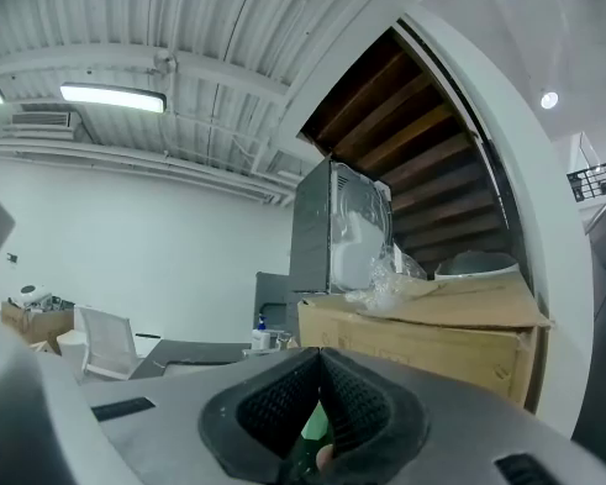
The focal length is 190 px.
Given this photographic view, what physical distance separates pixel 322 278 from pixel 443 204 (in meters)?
1.50

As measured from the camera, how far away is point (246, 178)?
2493 millimetres

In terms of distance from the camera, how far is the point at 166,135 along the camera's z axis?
2.03m

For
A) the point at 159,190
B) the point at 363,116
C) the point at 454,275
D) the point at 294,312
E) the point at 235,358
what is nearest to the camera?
the point at 235,358

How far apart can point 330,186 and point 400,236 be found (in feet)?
4.87

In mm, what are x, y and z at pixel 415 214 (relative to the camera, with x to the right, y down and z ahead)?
(1220, -329, 1828)

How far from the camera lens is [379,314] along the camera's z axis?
0.26 meters

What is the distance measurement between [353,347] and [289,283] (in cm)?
102.9

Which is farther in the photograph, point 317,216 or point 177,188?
point 177,188

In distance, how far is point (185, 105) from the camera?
1.64m

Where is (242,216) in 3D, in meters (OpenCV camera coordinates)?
(-0.916, -0.397, 2.786)

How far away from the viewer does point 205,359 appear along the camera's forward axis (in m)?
0.62

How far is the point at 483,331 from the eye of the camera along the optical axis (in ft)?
0.43

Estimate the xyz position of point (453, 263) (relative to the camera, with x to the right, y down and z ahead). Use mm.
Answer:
(884, 111, 895)

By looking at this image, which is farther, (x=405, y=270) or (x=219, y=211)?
(x=219, y=211)

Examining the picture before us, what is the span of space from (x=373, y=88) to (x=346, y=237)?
49.75 inches

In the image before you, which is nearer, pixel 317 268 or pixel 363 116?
pixel 317 268

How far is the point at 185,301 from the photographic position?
7.007 feet

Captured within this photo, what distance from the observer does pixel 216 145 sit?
2275 millimetres

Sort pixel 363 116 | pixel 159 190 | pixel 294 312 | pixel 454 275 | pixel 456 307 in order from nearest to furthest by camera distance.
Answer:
1. pixel 456 307
2. pixel 454 275
3. pixel 294 312
4. pixel 363 116
5. pixel 159 190

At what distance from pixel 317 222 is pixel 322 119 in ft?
4.42

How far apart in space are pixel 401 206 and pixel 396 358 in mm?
1878

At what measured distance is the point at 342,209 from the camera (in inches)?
40.91
